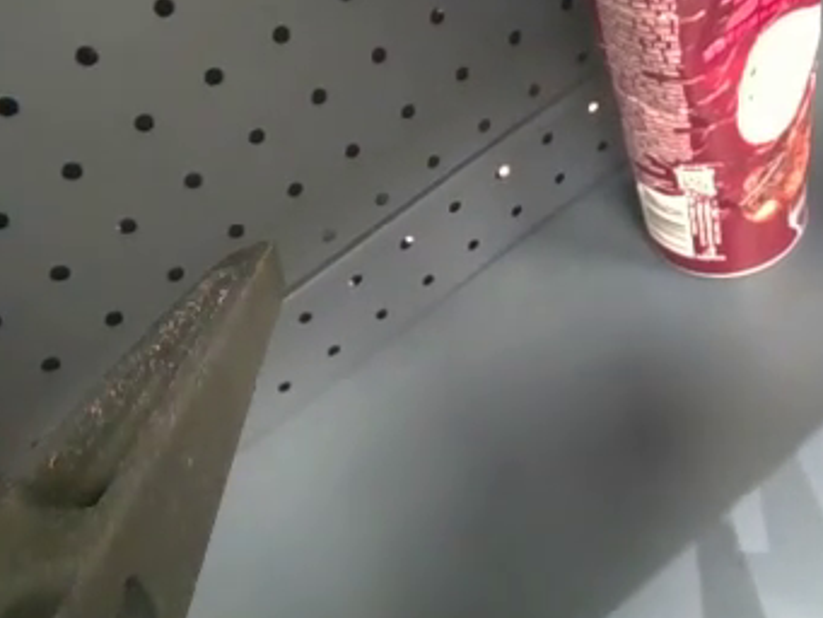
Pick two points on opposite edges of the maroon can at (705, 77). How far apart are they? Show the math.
True span ≈ 6.8 cm
Opposite edges: (611, 77), (814, 77)
Apparent span = 814 − 611 = 203 px
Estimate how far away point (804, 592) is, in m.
0.251
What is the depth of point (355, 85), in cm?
27.2
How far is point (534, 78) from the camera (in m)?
0.312
